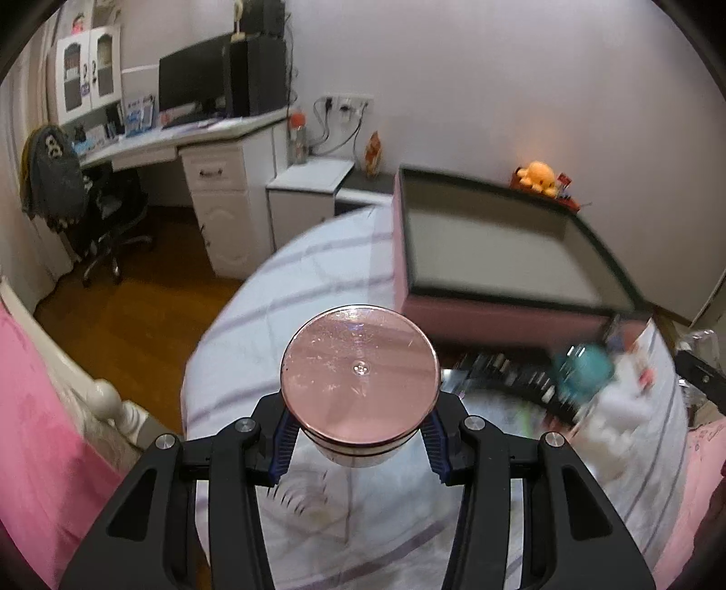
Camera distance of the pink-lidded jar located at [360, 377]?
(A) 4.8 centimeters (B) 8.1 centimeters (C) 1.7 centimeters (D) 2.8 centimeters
(B)
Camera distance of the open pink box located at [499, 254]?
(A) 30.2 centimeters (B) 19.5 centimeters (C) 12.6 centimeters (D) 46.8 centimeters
(A)
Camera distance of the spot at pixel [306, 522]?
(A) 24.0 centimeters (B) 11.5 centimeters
(B)
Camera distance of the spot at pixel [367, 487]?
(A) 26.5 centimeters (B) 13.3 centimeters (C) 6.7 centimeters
(B)
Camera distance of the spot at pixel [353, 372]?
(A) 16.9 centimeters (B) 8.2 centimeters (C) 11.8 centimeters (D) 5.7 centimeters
(B)
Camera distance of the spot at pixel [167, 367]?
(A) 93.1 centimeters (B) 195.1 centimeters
(A)
